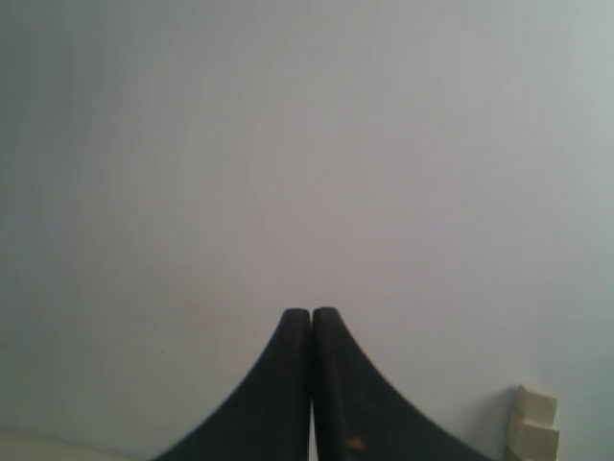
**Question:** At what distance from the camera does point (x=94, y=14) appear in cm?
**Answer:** approximately 69.6 cm

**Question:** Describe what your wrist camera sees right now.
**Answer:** Most of the view is a plain, pale grey surface that gets darker toward the left. Two dark gripper fingers come together at the bottom centre, with a small orange-brown spot showing near the right one. A small cream or tan blocky object with a stepped shape sits in the lower right corner.

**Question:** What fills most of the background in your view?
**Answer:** A plain, pale grey wall or surface

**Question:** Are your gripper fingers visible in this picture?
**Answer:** Yes, the dark gripper fingers are visible at the bottom of the picture.

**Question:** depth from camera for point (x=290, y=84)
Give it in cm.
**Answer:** approximately 67.5 cm

